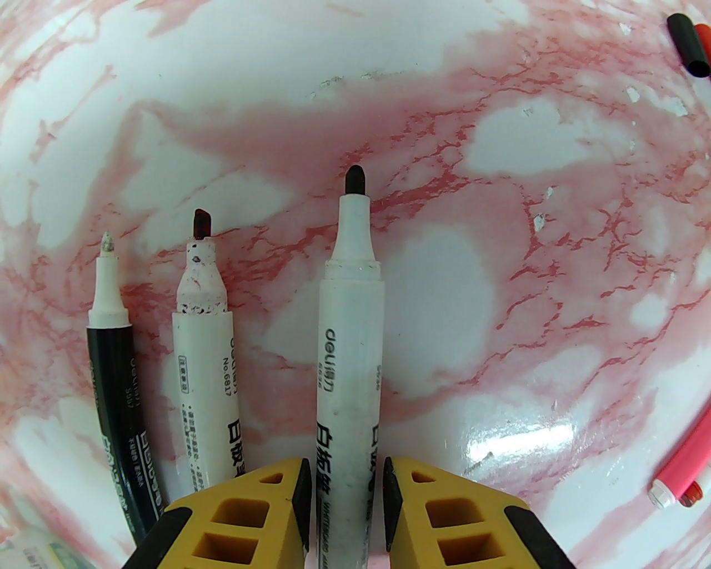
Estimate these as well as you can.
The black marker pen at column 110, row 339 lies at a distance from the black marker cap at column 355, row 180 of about 77mm.
